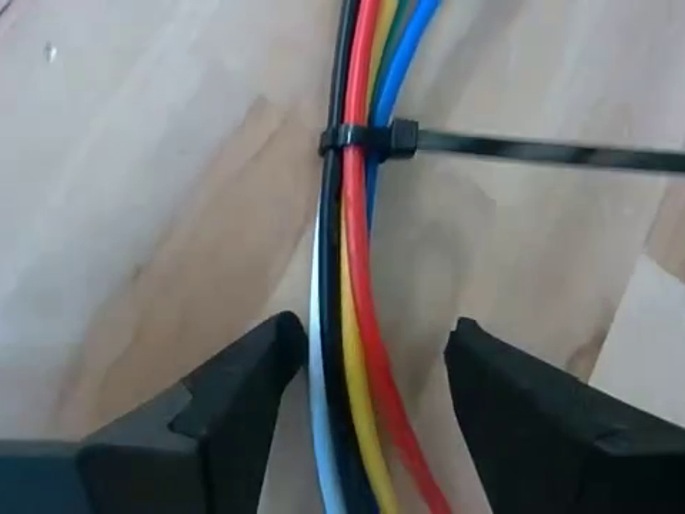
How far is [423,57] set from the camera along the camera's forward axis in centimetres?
11.0

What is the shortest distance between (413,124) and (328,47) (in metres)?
0.026

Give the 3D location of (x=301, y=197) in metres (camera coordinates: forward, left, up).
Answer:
(0.104, 0.009, 0.013)

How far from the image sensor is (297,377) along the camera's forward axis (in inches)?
4.26

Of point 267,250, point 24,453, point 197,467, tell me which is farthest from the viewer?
point 267,250

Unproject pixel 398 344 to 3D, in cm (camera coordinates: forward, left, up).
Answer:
(11.2, -1.3, -2.1)

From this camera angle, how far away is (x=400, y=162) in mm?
110

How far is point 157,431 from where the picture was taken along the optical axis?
0.057 metres

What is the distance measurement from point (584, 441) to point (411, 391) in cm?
5.7

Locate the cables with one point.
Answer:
[360, 214]

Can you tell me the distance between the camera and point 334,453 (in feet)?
0.347

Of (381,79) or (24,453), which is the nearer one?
(24,453)

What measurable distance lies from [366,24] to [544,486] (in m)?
0.093

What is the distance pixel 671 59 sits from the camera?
12.3 centimetres

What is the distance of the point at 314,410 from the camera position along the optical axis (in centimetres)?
10.5

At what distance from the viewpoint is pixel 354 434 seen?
10.6cm

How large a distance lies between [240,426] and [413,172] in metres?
0.069

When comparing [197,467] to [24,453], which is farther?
[197,467]
